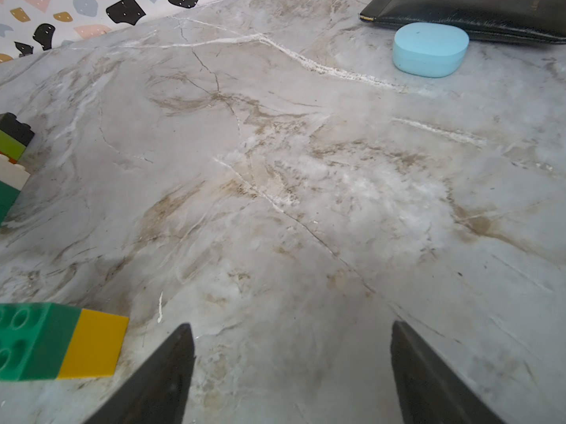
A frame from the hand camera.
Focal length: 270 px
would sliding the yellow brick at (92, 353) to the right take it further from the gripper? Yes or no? No.
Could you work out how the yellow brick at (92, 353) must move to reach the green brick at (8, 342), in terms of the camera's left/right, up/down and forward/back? 0.8 inches left, 0.8 inches up and 1.0 inches back.
